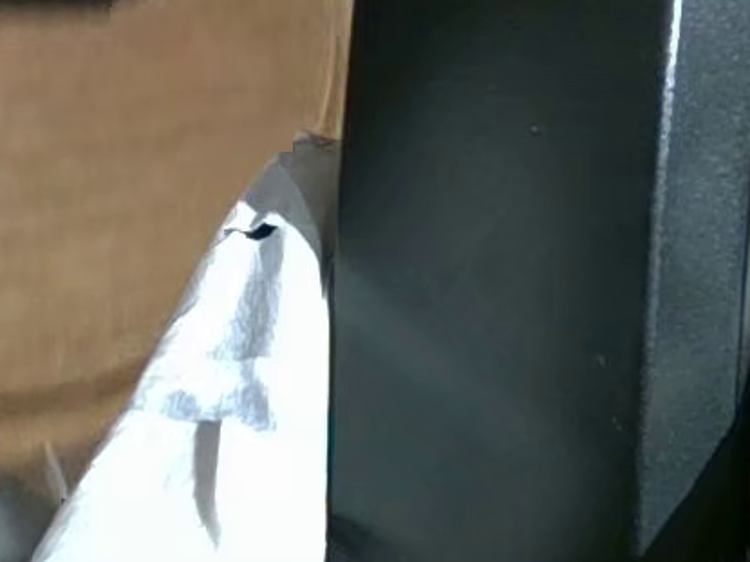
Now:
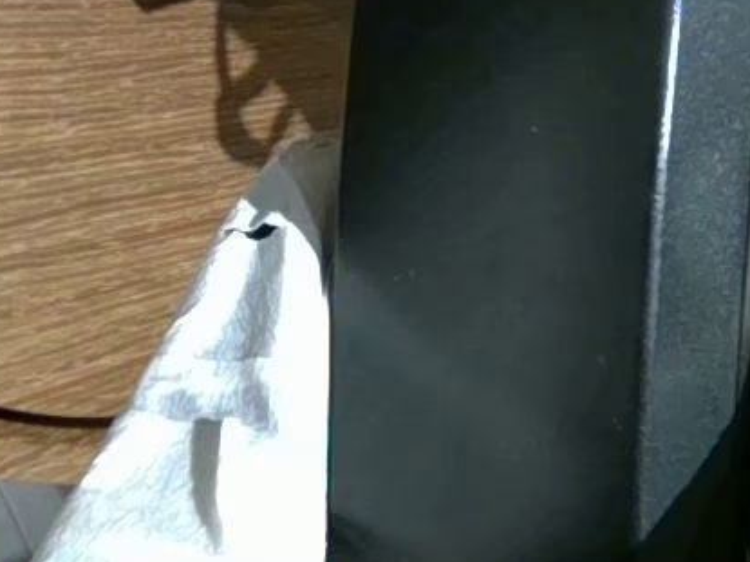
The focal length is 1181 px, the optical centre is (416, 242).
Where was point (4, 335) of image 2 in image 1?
out of view
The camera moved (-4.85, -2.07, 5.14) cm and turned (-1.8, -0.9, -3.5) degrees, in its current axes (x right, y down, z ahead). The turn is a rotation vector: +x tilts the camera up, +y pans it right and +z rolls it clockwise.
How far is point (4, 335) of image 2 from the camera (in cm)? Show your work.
Match in image 1: out of view, so can't triangulate
Depth ≈ 35.6 cm
